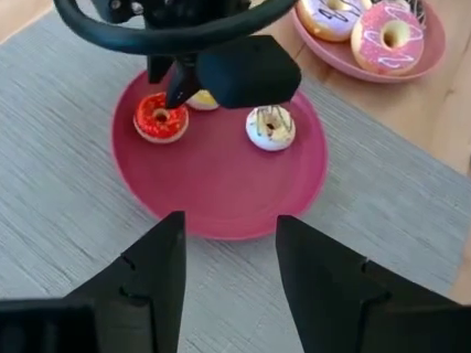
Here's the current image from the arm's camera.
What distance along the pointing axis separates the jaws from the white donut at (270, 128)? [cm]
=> 25.8 cm
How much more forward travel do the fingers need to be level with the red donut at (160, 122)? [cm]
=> 23.0 cm
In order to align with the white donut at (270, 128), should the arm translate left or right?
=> Right
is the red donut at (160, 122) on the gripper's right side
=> No
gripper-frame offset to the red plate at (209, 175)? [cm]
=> Left 0.6 cm; down 6.5 cm; forward 21.5 cm
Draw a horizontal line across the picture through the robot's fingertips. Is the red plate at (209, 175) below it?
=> No
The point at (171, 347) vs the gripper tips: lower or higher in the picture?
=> Lower
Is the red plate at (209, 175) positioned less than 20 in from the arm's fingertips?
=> Yes
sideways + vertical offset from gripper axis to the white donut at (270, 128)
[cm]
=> Right 5.7 cm; down 3.0 cm
